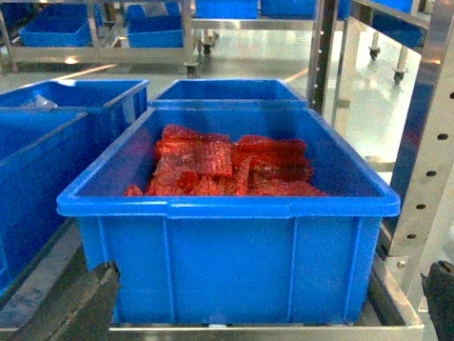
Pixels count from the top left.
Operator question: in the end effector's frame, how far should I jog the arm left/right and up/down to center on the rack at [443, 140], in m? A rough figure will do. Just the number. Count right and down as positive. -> 0.22, 0.11
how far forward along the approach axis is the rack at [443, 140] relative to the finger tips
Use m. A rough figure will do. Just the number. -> 0.34
